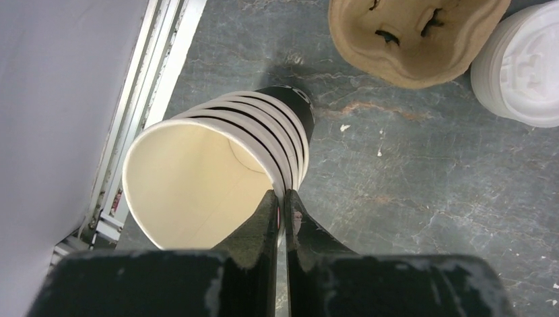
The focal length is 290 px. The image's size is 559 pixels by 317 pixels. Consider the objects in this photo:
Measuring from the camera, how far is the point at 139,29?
0.354 m

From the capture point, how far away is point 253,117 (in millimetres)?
156

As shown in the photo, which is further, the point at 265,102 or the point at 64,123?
the point at 64,123

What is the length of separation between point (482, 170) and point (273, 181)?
0.897 ft

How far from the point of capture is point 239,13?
0.286 metres

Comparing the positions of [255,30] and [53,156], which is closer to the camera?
[255,30]

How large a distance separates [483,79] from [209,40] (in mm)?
257

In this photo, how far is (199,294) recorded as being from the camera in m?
0.031

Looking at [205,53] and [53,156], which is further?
[53,156]

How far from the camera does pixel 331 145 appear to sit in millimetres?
318

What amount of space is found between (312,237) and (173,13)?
0.324 metres

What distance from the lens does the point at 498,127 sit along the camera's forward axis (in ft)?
0.922

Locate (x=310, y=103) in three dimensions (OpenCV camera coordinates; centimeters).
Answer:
(3.3, -5.7, 30.5)

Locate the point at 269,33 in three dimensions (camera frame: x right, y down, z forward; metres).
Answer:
(-0.010, -0.124, 0.288)

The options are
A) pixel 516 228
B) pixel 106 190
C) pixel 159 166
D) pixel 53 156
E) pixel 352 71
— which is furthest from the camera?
pixel 106 190

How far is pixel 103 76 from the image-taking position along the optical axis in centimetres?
34.4

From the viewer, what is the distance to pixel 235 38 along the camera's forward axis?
296mm

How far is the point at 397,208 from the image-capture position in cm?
33.1

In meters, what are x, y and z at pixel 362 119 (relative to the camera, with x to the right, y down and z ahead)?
(0.087, -0.040, 0.302)

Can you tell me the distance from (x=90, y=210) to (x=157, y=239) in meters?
0.373

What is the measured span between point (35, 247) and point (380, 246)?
1.549ft

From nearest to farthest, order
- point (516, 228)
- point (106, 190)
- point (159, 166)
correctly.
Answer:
point (159, 166) < point (516, 228) < point (106, 190)
